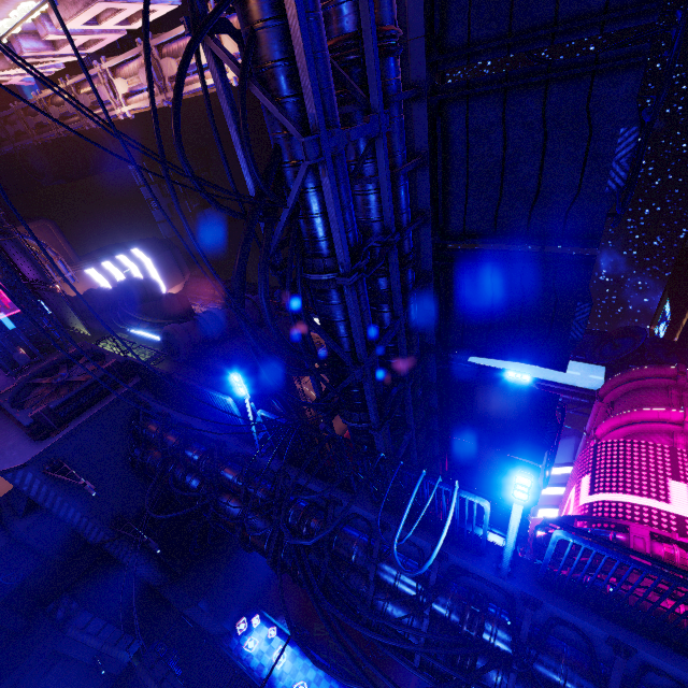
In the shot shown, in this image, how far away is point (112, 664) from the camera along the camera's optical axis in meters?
17.2

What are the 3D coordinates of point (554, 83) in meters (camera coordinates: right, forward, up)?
(4.62, 7.56, 5.73)

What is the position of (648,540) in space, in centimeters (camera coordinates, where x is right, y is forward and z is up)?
(1389, 1568, -894)

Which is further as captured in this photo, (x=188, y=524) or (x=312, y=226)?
(x=188, y=524)

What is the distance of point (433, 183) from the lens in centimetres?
981

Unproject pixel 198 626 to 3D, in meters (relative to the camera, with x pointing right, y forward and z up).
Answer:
(-10.41, 24.58, -20.16)

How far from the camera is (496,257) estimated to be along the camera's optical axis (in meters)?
10.4

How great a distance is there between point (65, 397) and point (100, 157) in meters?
65.7

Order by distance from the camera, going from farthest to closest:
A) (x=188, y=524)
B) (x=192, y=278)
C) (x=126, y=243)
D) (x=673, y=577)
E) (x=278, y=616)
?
(x=192, y=278)
(x=126, y=243)
(x=278, y=616)
(x=188, y=524)
(x=673, y=577)

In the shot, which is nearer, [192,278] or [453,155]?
[453,155]

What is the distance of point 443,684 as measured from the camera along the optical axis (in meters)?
7.79

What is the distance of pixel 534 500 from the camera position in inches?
627

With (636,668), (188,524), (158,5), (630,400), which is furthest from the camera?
(630,400)

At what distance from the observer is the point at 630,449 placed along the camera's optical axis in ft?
68.8

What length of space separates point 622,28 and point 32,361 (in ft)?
132

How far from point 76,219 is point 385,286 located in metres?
88.3

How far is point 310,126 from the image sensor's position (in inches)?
225

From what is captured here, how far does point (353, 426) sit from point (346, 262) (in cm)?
573

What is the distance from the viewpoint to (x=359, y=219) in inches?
371

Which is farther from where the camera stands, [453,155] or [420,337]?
[420,337]

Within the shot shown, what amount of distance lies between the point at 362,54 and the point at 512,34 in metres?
3.35

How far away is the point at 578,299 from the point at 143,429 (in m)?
17.2

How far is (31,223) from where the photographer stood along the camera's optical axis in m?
50.2
